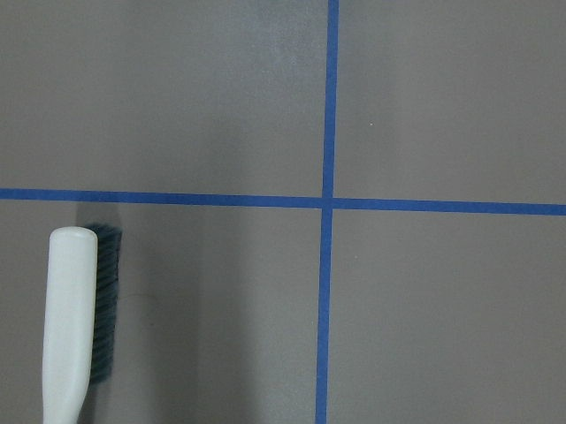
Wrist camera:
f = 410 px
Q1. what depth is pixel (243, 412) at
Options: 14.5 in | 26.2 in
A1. 14.5 in

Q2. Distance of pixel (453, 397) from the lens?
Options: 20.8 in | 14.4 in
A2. 14.4 in

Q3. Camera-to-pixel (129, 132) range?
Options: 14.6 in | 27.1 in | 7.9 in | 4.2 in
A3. 14.6 in

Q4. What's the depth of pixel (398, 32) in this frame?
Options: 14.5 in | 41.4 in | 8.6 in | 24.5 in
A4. 14.5 in

